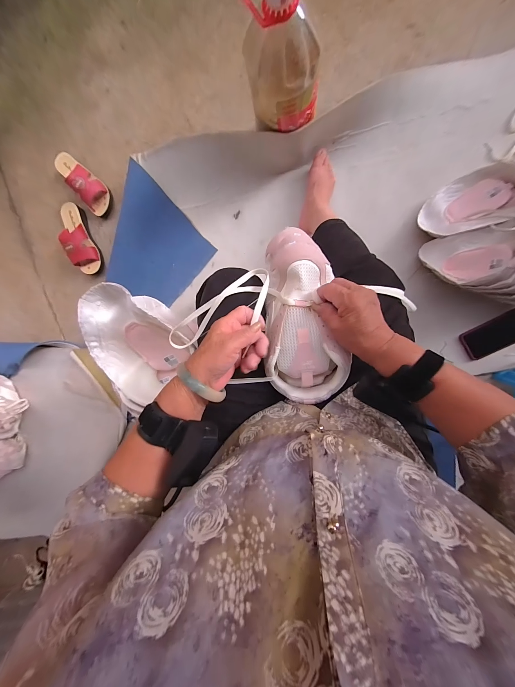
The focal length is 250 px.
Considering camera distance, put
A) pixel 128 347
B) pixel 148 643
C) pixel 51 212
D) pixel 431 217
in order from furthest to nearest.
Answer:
pixel 51 212 > pixel 431 217 > pixel 128 347 > pixel 148 643

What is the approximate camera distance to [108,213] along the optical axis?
78.8cm

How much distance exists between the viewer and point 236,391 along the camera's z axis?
1.203 feet

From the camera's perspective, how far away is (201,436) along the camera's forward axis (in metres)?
0.239

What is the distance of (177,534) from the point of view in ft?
0.609

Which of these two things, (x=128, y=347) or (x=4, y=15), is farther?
(x=4, y=15)

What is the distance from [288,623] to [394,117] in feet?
3.051

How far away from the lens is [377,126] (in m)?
0.631

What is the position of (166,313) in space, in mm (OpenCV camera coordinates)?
(-171, -58, 465)

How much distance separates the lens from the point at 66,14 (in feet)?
2.444

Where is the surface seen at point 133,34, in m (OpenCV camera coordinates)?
(-0.367, -0.913, 0.726)

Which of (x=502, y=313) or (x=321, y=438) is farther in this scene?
(x=502, y=313)

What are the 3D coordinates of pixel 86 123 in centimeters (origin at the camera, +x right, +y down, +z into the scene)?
(-52.9, -67.9, 76.0)

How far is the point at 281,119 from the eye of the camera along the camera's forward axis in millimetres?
527

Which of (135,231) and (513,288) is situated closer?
(513,288)

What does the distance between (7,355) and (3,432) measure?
270 millimetres

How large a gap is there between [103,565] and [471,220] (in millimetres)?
883

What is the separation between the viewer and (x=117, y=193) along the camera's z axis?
0.782 meters

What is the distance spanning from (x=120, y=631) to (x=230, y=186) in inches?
32.69

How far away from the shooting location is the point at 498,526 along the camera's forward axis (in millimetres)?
173

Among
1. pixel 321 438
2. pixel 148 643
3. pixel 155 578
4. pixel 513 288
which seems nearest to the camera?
pixel 148 643

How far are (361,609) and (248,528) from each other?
8.0 cm

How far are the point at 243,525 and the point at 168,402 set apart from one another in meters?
0.140
